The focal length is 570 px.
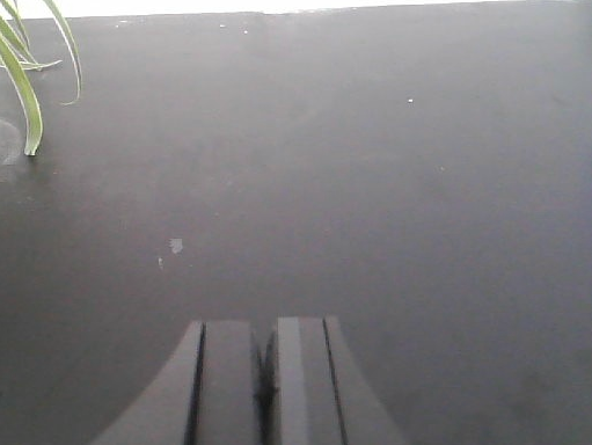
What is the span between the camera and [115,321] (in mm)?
305

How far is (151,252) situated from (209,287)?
0.172ft

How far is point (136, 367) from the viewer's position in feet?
0.92

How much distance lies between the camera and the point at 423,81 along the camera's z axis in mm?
563

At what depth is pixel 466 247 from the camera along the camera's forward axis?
1.173ft

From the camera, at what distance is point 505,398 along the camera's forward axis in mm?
268

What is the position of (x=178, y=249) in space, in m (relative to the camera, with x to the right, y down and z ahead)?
(-0.073, 0.017, 0.355)

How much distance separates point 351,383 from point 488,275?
26.0 centimetres

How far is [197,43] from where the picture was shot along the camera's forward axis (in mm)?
649

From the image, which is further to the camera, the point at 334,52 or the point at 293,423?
the point at 334,52

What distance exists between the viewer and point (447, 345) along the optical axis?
0.960 ft

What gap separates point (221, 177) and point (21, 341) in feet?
0.60

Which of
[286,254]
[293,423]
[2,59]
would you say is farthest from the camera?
[2,59]

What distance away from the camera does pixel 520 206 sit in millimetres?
393

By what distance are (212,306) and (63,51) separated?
0.46 m

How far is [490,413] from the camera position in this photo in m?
0.26

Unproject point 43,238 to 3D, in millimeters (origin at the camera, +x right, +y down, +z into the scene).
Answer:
(-163, 10, 364)

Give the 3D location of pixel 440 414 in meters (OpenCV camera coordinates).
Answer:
(0.063, 0.084, 0.260)

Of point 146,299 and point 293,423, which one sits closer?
point 293,423

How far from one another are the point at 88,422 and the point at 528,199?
30.7 centimetres

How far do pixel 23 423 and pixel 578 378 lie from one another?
0.831 feet

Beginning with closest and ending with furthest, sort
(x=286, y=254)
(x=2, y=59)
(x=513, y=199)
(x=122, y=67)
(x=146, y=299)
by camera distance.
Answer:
1. (x=146, y=299)
2. (x=286, y=254)
3. (x=513, y=199)
4. (x=2, y=59)
5. (x=122, y=67)

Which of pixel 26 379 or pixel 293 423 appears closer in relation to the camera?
pixel 293 423
